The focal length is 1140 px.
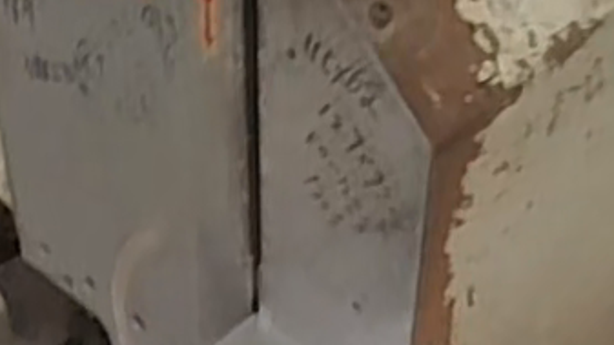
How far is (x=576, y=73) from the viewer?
562mm

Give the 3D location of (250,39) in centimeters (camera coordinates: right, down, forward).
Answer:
(-2.6, -6.1, 52.2)

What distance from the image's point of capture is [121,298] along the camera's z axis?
0.759m

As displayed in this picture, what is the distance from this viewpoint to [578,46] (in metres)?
0.550

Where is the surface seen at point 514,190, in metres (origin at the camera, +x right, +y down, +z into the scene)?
(0.102, 0.009, 0.566)

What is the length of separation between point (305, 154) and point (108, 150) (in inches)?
7.08

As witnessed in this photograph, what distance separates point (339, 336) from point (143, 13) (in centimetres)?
19.4

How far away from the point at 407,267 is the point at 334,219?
0.044 m

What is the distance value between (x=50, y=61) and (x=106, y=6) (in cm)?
8.9

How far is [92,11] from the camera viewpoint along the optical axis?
603 millimetres

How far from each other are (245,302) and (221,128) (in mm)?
118

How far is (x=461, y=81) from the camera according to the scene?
0.495m

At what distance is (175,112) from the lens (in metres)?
0.601

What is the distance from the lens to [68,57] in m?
0.643

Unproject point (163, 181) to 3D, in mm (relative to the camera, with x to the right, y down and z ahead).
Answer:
(-82, 5, 644)

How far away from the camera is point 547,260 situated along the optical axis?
656 millimetres

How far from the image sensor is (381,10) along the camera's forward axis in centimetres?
47.2

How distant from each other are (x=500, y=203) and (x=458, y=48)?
97 millimetres
